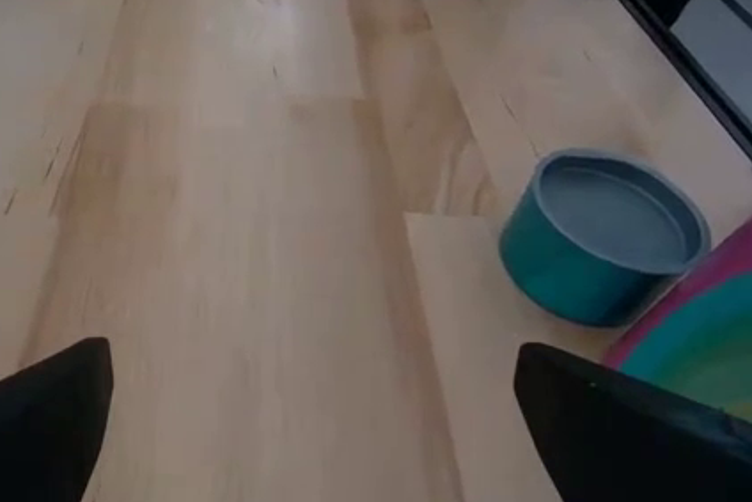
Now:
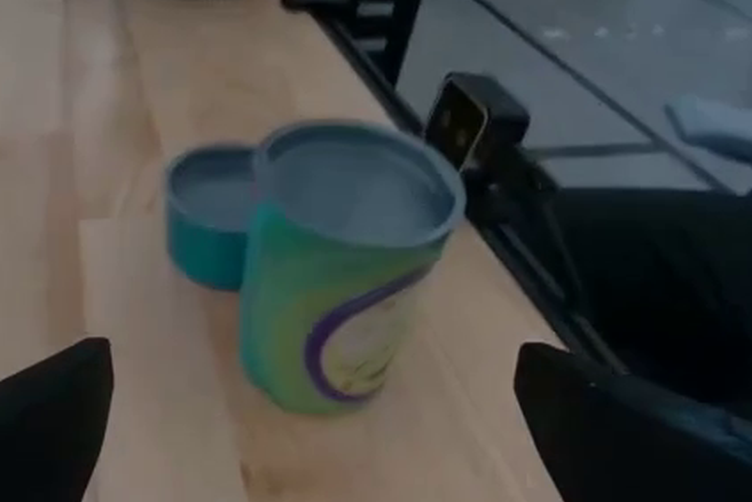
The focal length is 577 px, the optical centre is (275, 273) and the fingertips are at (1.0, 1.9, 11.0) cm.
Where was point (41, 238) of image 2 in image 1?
[367, 229]
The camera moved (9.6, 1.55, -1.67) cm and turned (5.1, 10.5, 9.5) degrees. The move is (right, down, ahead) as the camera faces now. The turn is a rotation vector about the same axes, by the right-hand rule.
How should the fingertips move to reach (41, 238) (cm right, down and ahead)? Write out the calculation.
In image 1: (367, 229)
Lens distortion: small
Without the rotation = (367, 229) rotated by (-5.1, -10.5, -9.5) degrees = (257, 275)
Shift in x = 257 − 41 = 216 px
Pixels from centre = 257 − 275 = -18 px
Depth = (focal length × move right − pixels from centre × move ahead) ÷ shift = (577 × 9.6 − (-18) × (-1.67)) ÷ 216 = (5539.2 − 30.06) ÷ 216 = 5509.14 ÷ 216 = 25.5 cm
Right of the camera = (x − centre x) × depth ÷ focal length = (41 − 275) × 25.5 ÷ 577 = -10.3 cm
Down from the camera = (y − centre y) × depth ÷ focal length = (238 − 273) × 25.5 ÷ 577 = -1.5 cm
Offset = (right, down, depth) − fingertips = (-10.3, -1.5, 25.5) − (1.0, 1.9, 11.0) = (-11.3, -3.4, 14.5) cm
Would the fingertips close on that exact spot? no
